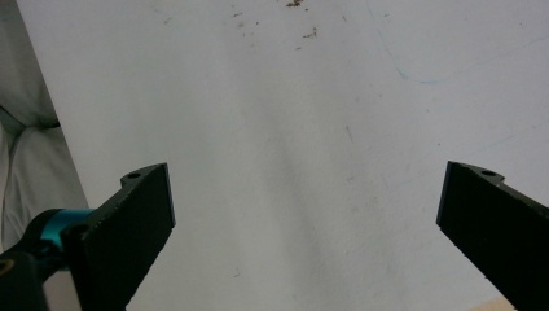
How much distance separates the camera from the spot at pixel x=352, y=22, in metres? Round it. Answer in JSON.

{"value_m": 0.26}

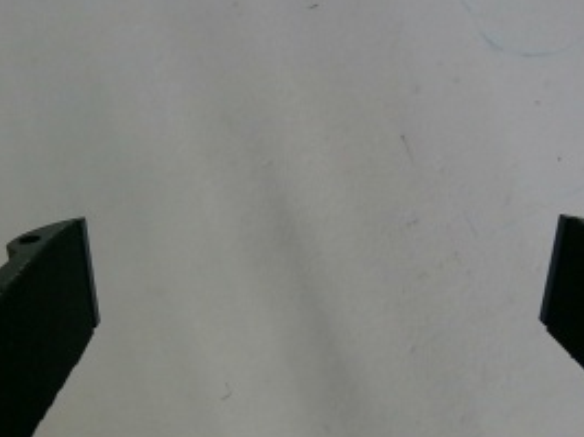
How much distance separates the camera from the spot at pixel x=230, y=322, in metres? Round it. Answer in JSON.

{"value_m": 0.24}

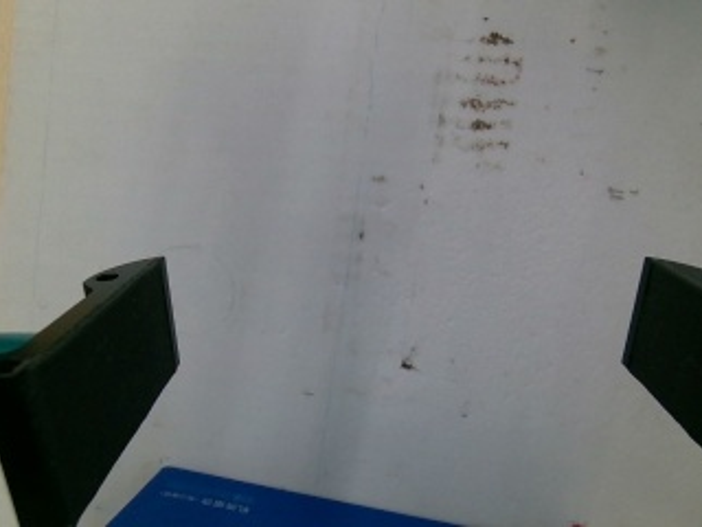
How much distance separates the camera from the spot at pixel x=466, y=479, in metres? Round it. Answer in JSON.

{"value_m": 0.27}

